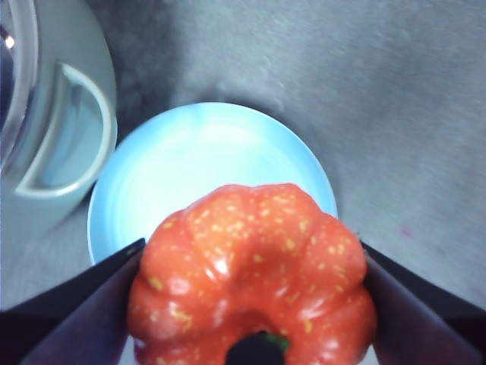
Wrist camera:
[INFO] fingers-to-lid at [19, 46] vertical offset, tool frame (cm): 7.4 up
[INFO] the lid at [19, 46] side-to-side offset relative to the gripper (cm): 10.8 to the left
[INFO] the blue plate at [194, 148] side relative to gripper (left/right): left
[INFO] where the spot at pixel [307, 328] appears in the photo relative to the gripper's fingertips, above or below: below
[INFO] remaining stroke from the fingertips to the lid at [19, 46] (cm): 5.8
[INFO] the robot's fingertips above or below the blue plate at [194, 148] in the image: below
